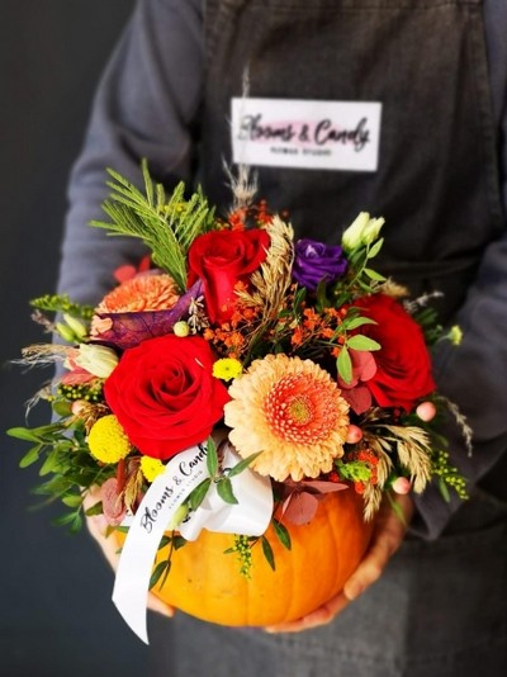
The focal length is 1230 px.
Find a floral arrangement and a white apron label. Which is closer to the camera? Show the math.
Floral arrangement: at (241, 365), depth ≈ 82.6 cm
White apron label: at (306, 133), depth ≈ 111.0 cm
Comparison: 82.6 < 111.0
Closer: floral arrangement
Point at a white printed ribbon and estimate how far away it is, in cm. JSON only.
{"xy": [192, 528], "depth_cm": 83.7}
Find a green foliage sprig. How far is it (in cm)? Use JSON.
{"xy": [157, 219], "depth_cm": 84.8}
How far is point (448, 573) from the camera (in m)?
1.172
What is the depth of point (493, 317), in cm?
106.5
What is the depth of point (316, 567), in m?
0.908
